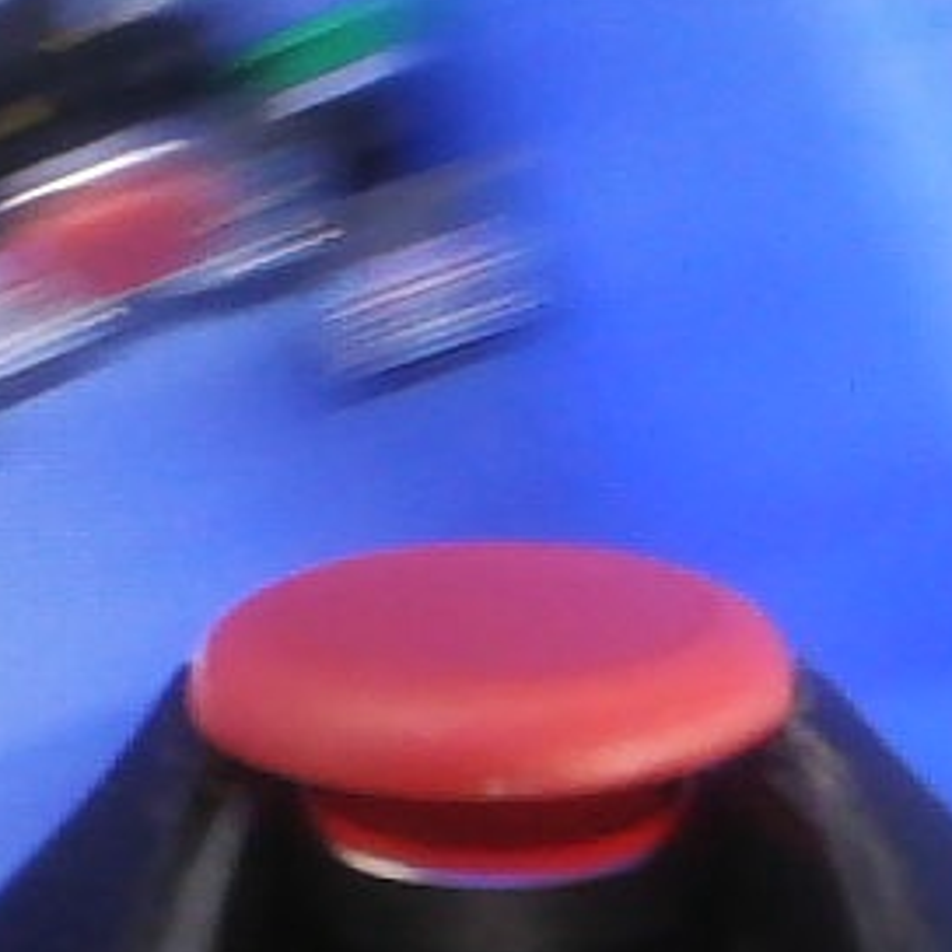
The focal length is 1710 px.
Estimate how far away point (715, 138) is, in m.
0.265
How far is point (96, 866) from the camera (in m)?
0.093
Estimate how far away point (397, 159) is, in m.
0.369
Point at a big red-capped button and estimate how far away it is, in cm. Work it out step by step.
Location: (491, 712)
Edge pixels: (190, 710), (789, 710)
Apparent size = 789 - 190 = 599 px
True size: about 3.8 cm
Depth = focal length * true size / apparent size = 1710 * 3.8 / 599 = 10.8 cm
